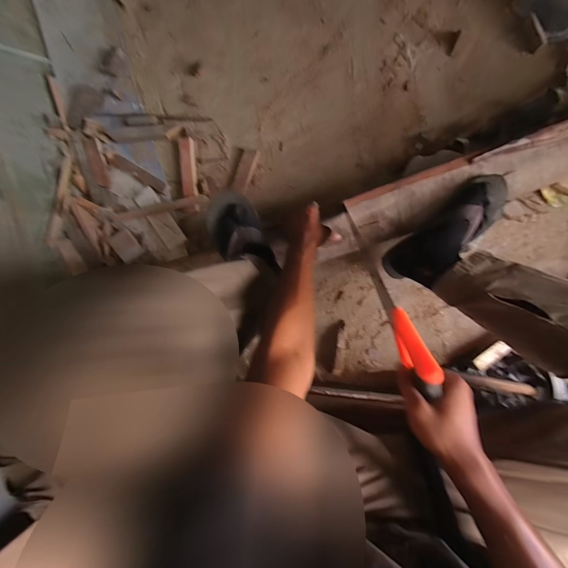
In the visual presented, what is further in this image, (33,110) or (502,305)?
(33,110)

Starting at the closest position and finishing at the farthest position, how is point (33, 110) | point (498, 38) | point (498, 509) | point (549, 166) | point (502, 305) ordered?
point (498, 509) → point (502, 305) → point (549, 166) → point (498, 38) → point (33, 110)

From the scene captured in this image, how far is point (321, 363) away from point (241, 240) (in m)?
0.384

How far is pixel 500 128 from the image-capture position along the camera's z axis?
0.627m

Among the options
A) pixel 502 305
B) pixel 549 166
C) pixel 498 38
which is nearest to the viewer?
pixel 502 305

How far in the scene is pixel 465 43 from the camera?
63.6 centimetres

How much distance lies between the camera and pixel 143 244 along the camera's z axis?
28.73 inches

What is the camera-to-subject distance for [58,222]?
2.275 ft

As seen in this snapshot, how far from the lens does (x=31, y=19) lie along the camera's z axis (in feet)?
2.496

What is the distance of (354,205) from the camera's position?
0.562 meters

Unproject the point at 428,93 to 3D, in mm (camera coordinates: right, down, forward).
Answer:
(355, -468, 655)

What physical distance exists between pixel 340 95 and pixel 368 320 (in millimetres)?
579

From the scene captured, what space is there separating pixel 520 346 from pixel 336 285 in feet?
1.223

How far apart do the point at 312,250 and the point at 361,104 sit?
464 mm

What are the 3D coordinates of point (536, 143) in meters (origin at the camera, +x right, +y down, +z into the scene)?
(0.481, -0.268, 0.506)

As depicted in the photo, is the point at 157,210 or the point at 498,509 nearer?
the point at 498,509

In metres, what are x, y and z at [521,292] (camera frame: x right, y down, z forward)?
(0.381, 0.013, 0.427)

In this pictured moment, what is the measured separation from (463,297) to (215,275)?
425mm

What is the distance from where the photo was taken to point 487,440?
375 millimetres

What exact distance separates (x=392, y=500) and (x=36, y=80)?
4.074ft

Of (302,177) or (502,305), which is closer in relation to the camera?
(502,305)

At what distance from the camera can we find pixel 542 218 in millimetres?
631

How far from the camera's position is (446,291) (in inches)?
19.55
